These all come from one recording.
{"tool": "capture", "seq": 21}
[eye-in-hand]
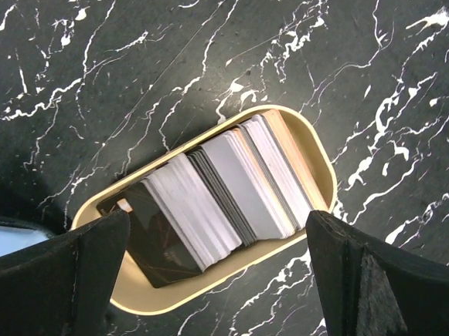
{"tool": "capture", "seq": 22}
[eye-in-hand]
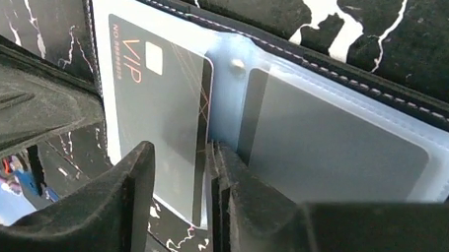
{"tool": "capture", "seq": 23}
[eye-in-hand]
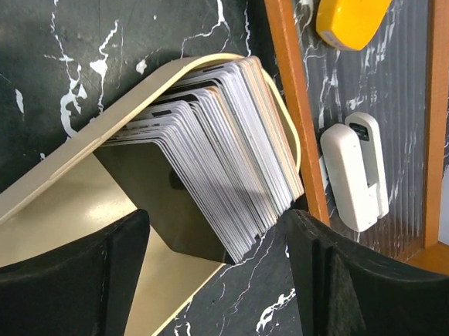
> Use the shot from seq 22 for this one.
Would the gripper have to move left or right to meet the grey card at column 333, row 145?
right
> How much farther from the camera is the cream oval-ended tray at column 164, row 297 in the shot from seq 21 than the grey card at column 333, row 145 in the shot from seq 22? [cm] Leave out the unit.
13.0
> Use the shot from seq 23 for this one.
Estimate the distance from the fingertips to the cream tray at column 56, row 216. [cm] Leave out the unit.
8.7
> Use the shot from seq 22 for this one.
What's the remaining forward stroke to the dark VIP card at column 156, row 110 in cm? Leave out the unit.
1.5
